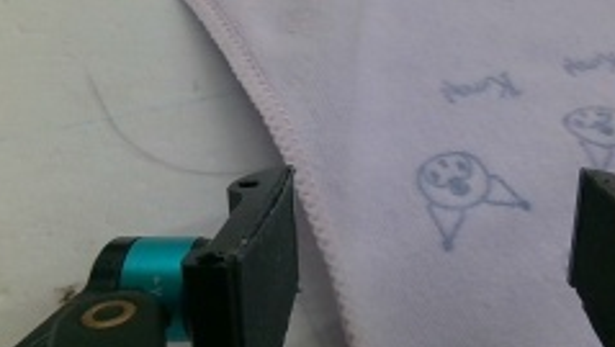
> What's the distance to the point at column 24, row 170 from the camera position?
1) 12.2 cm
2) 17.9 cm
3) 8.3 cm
1) 12.2 cm
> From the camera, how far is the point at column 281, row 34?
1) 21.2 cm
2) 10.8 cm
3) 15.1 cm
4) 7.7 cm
3) 15.1 cm
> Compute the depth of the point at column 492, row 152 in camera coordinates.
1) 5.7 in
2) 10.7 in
1) 5.7 in
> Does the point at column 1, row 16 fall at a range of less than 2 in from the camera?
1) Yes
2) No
2) No
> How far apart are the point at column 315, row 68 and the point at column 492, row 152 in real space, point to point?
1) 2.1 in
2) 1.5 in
1) 2.1 in
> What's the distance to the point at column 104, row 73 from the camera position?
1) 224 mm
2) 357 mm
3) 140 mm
3) 140 mm
